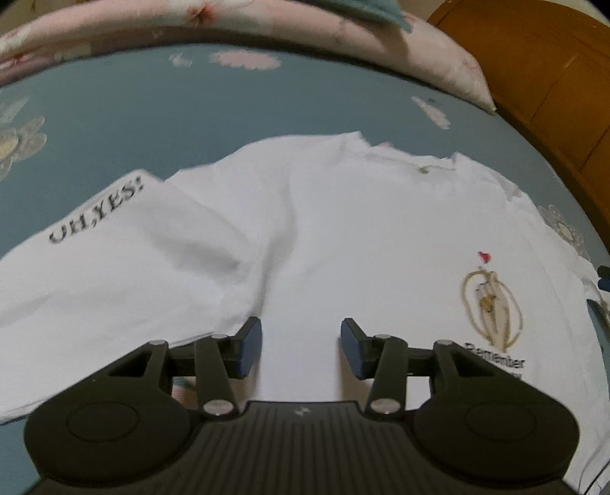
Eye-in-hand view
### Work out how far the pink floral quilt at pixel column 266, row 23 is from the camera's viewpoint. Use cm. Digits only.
48.0

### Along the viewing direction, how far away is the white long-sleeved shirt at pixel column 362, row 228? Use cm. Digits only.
23.3

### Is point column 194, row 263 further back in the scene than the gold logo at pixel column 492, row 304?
no

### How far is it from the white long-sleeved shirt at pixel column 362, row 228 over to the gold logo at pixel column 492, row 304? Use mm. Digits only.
140

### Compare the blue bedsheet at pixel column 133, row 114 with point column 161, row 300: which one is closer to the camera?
point column 161, row 300

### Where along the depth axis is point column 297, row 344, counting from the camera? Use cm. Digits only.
16.4

